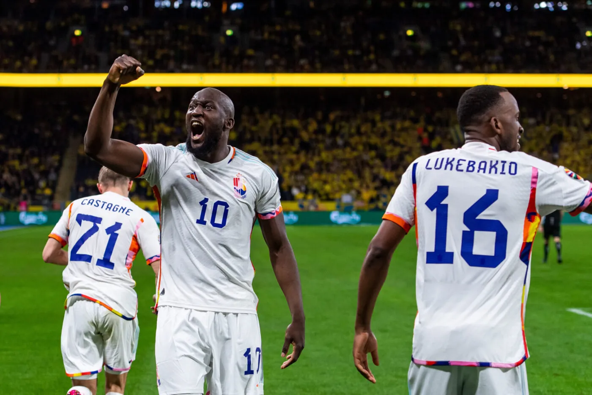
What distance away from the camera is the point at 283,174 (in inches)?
1476

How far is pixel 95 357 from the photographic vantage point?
5.31 m

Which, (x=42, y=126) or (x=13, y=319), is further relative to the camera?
(x=42, y=126)

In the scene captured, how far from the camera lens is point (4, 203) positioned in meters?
32.2

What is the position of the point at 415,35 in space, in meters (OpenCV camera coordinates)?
(6.78, -9.14, 39.91)

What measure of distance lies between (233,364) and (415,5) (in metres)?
41.0

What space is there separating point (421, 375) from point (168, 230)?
160 cm

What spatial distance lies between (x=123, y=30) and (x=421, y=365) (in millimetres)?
39565

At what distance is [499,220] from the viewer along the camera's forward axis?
294 cm

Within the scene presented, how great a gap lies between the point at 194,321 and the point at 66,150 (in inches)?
1458

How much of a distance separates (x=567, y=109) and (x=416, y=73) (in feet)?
38.4

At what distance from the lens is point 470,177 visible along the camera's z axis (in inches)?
118

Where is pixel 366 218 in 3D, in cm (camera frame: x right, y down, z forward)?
(316, 95, 3167)

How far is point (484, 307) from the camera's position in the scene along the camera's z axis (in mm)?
2928

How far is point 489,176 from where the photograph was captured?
2986 mm

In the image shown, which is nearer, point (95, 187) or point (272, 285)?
point (272, 285)

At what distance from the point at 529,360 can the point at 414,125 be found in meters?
33.8

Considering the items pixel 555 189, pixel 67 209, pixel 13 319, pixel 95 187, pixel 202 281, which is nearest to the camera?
pixel 555 189

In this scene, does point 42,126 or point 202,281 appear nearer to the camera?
point 202,281

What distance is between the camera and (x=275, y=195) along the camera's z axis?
160 inches

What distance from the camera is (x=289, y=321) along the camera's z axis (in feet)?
34.4

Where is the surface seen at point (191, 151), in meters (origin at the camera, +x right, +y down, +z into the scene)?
(-0.57, -0.25, 3.87)

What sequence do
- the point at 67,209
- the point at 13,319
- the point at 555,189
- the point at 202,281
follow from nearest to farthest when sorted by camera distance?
the point at 555,189
the point at 202,281
the point at 67,209
the point at 13,319
